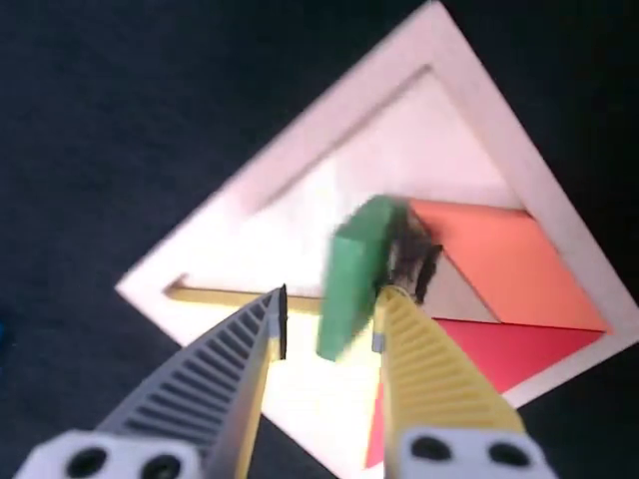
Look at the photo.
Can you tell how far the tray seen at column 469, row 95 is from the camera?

The range from the camera to the tray seen at column 469, row 95 is 111 mm.

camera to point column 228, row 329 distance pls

Point column 228, row 329 lies at roughly 105 mm from the camera.

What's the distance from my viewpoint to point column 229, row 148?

Point column 229, row 148 sits 124 mm from the camera.

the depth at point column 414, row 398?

Point column 414, row 398 has a depth from the camera of 89 mm.

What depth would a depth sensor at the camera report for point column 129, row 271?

The range from the camera to point column 129, row 271 is 141 mm.

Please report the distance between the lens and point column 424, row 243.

Along the camera's viewing axis, point column 424, row 243 is 133 mm out.

